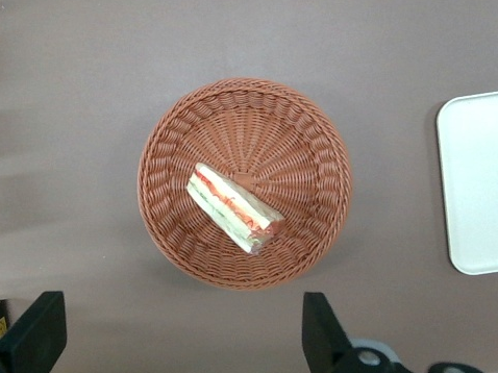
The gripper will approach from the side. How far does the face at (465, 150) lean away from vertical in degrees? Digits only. 90
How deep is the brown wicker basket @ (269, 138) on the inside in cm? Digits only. 4.6
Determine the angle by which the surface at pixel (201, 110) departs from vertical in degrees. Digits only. 34
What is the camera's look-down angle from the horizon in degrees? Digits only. 82
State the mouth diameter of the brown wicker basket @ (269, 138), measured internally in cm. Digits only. 27.5
